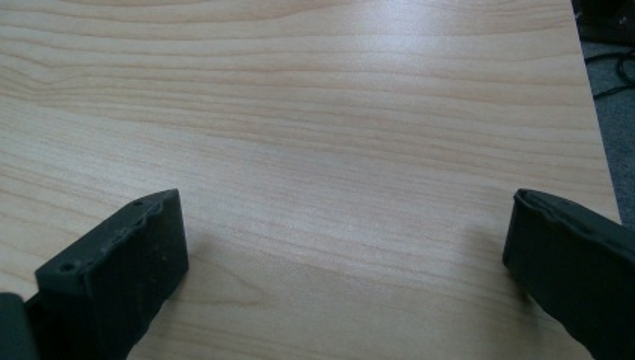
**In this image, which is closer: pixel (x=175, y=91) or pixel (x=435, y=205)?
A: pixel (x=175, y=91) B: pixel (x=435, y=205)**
B

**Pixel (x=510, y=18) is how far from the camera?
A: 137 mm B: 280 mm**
A

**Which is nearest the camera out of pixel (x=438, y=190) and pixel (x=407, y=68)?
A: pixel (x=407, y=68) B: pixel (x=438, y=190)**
B

